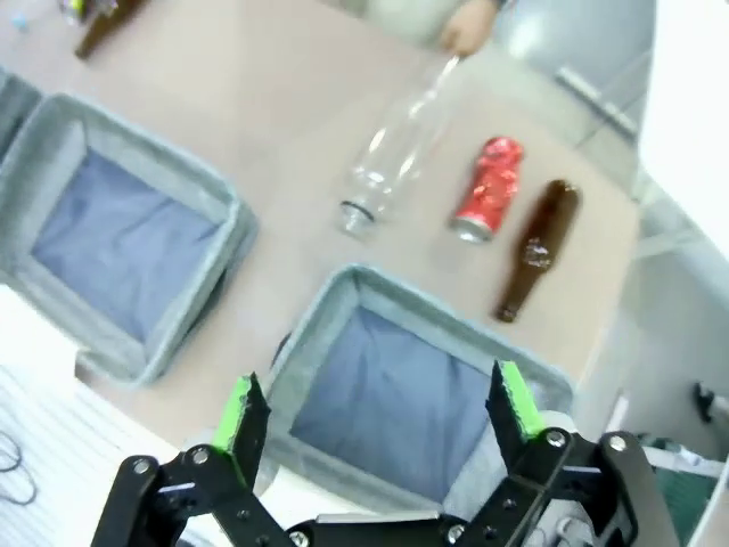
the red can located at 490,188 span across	0.054 m
